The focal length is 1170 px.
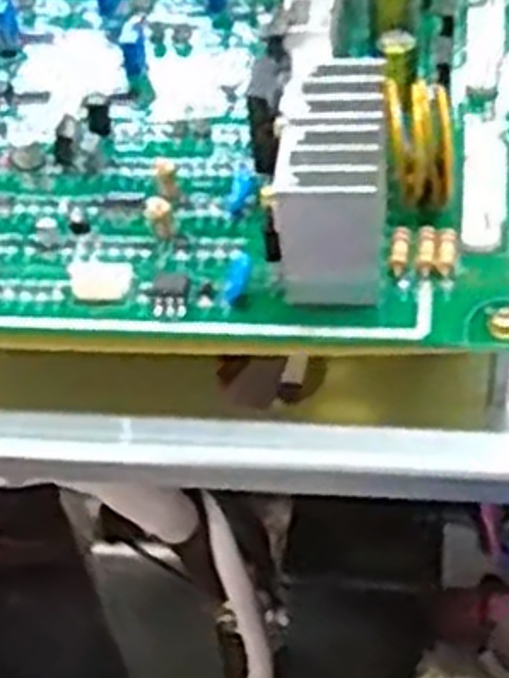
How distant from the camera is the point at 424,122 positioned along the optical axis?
25.1 cm

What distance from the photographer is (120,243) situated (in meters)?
0.264

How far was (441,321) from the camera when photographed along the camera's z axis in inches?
9.48

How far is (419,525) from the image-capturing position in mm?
351

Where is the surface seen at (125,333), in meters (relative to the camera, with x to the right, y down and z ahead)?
(-0.027, -0.001, 0.249)

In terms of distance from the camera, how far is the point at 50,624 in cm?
55.5

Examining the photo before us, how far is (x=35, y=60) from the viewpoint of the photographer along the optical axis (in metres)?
0.322

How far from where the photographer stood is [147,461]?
25.4 centimetres

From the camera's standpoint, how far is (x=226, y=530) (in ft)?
1.121

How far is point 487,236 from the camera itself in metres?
0.250
